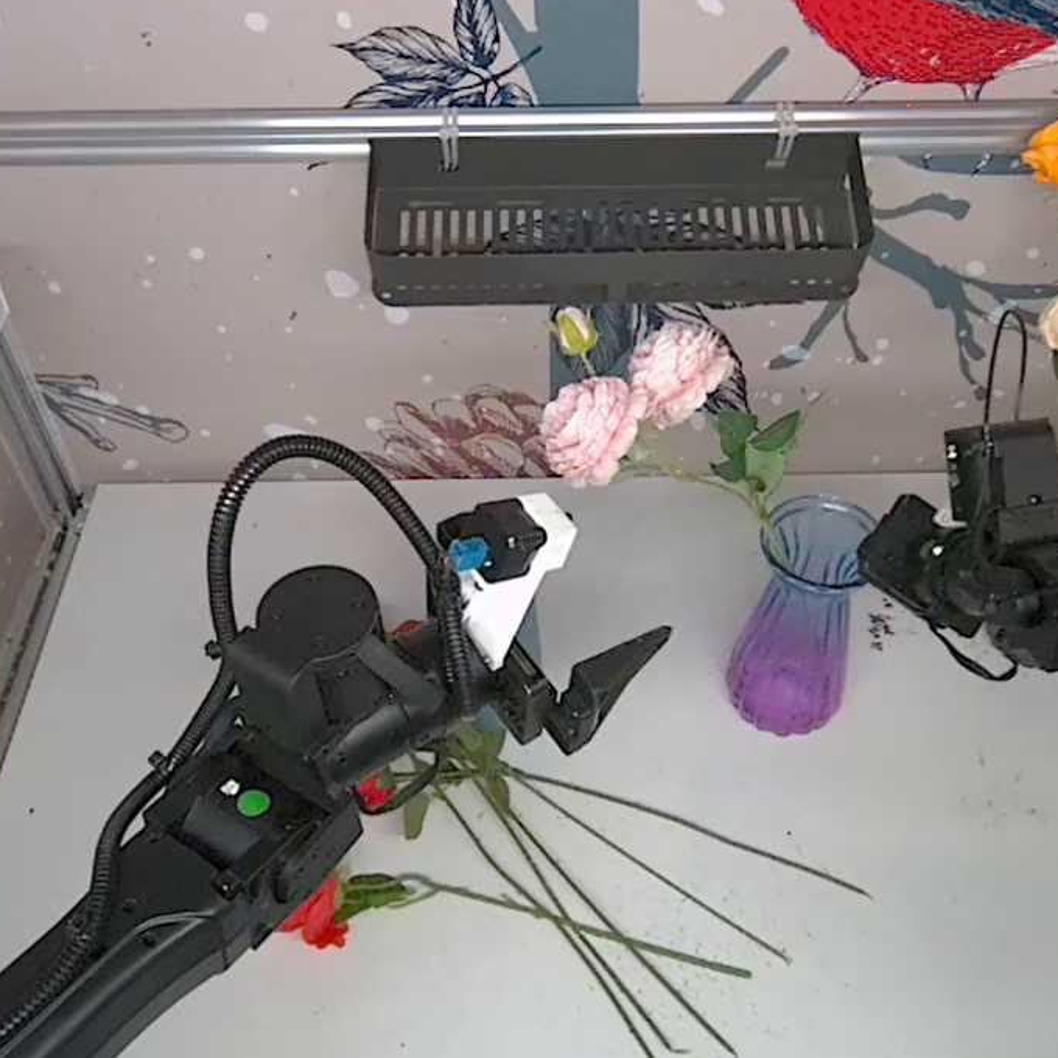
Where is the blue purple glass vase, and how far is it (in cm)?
(788, 665), 109.5 cm
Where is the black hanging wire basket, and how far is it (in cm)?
(523, 229), 109.7 cm
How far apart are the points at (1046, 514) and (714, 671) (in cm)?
44.0
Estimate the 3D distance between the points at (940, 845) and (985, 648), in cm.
23.3
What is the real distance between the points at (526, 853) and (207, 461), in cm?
60.0
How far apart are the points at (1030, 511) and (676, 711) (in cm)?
43.4
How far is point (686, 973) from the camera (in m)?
0.89
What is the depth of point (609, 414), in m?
0.74
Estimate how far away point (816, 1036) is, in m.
0.87
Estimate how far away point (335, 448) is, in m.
0.51
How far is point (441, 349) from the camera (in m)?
1.18
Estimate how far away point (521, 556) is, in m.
0.55
